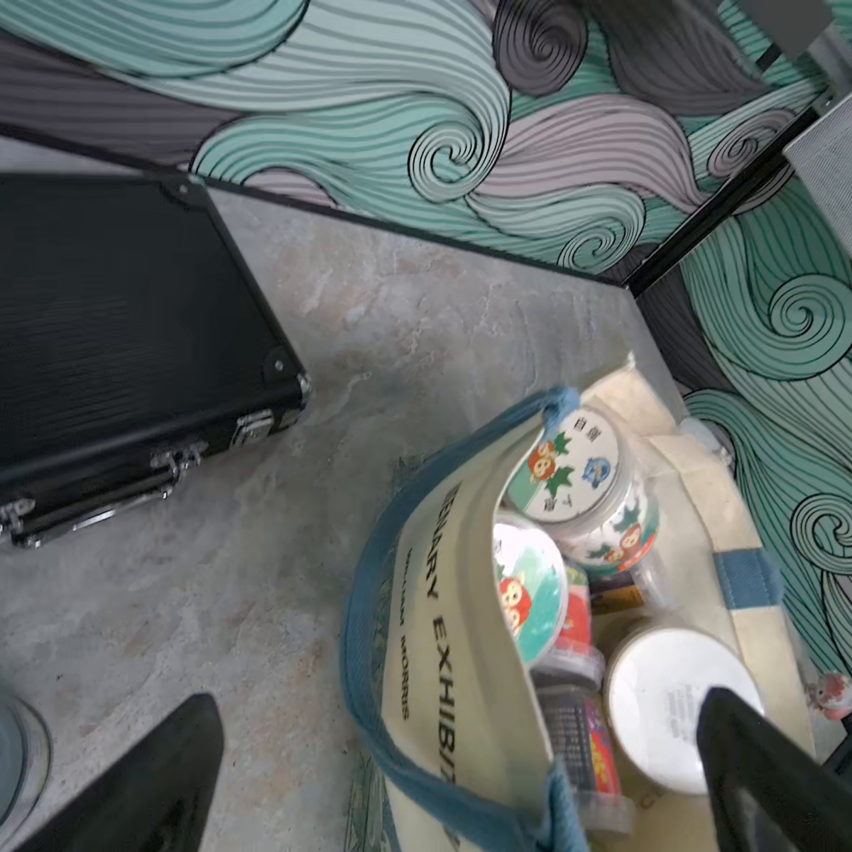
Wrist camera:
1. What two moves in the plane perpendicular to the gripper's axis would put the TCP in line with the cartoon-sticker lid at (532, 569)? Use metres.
0.039 m right; 0.090 m down
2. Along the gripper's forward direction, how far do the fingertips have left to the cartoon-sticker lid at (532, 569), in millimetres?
138 mm
